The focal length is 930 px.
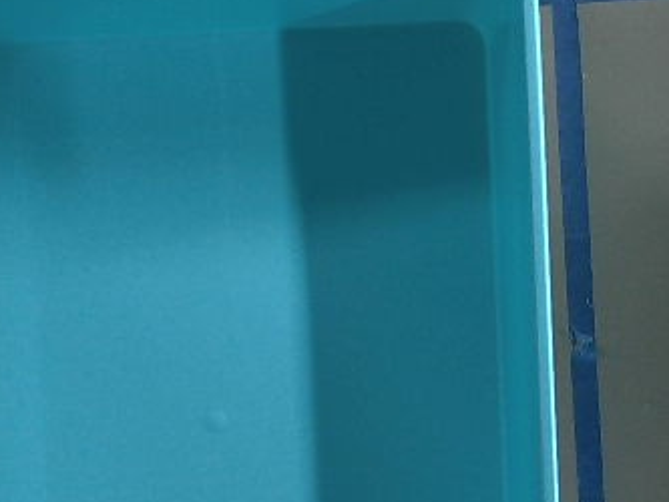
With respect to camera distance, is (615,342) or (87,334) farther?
(87,334)

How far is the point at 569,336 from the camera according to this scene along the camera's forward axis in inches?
14.11

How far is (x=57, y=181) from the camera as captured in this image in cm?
37.6

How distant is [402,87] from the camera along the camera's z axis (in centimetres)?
35.5

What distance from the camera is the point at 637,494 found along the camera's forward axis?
361mm

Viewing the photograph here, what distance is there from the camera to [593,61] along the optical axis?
0.345 m

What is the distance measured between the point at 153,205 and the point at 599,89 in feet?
0.584

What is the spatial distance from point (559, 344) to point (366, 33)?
0.465ft

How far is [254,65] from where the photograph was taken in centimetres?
36.1

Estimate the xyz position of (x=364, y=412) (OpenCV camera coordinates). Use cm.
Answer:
(1.2, 6.3, 37.0)

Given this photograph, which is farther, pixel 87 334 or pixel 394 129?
pixel 87 334

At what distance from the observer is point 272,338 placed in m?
0.371

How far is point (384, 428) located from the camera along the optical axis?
37.0 centimetres

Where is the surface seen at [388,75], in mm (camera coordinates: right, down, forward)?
(21, -67, 355)

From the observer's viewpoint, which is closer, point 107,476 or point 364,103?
point 364,103

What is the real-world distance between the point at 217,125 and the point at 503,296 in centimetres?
12.8

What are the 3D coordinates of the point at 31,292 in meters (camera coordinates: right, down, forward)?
(-0.118, 0.016, 0.382)

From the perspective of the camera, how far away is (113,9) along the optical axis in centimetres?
32.2

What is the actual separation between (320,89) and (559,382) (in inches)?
5.78

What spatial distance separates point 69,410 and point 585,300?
0.677 feet

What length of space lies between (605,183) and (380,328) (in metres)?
0.103
